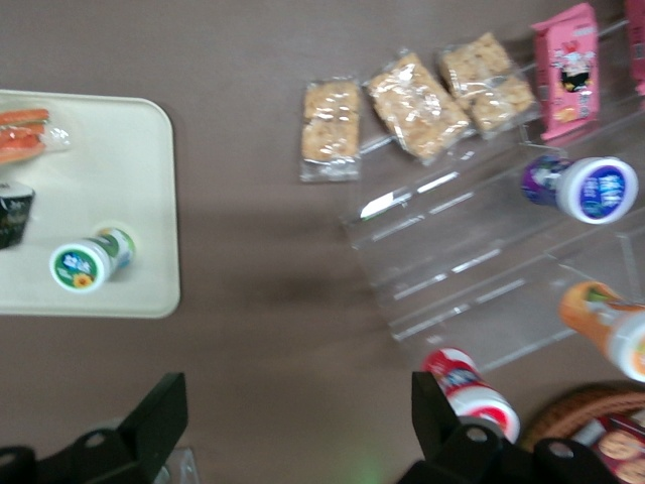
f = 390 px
The point at (441,113) closer than 200 millimeters to the lens? Reply YES or NO. NO
Compute the depth of the point at (357,77) in camera coordinates. About 443 millimeters
Is the green gum nearer to the point the photo was taken from than the point at (554,242)? Reply YES or NO. YES
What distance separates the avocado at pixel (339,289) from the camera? Not in the image
I'm wondering how far the point at (166,305) is from the tray at pixel (150,202). About 134 millimeters
